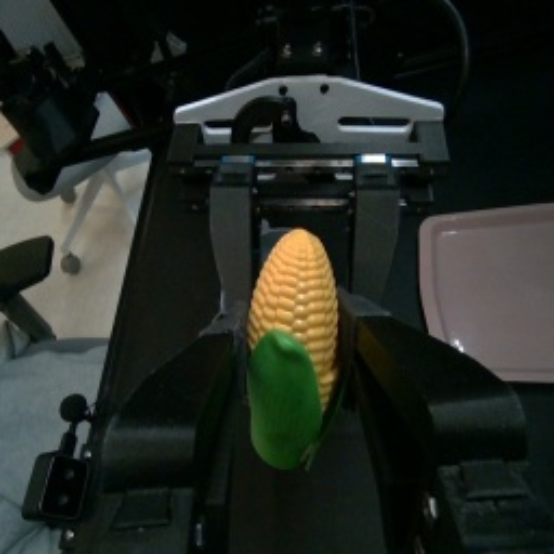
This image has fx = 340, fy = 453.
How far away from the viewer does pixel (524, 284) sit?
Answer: Pixel (524, 284) sits 0.338 m from the camera.
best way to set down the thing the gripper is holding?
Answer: Lower it until it's resting on the surface, then open the jaws slowly so it doesn't roll away.
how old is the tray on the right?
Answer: Can't tell the tray's age from a photo.
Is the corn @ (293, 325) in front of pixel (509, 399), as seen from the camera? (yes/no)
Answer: no
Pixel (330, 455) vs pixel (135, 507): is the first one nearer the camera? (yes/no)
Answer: no
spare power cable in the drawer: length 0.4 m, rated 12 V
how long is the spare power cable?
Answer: The spare power cable is 0.4 m long.
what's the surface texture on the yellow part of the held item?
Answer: It's covered in rows of raised, rounded kernel bumps.
